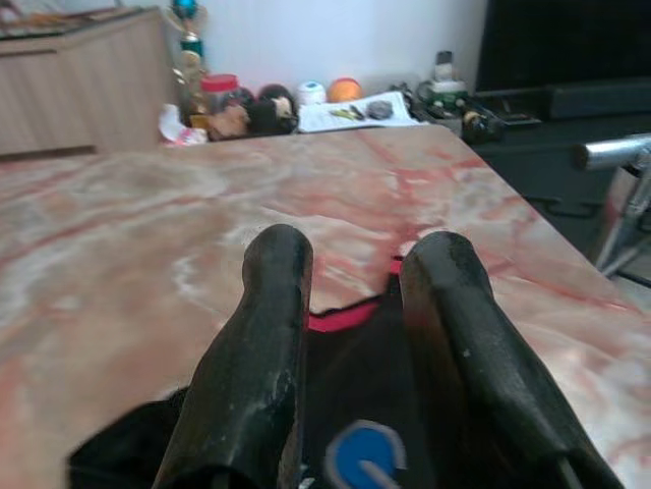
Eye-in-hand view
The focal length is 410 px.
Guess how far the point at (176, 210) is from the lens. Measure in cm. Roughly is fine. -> Approximately 41 cm.
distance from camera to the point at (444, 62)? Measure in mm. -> Approximately 1046 mm.
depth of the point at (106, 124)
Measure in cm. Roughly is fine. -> Looks like 60 cm.
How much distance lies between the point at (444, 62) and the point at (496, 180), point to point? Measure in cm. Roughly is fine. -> 75 cm or so.
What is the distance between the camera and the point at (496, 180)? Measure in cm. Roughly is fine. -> Around 43 cm.
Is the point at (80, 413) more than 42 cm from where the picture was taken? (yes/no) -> no
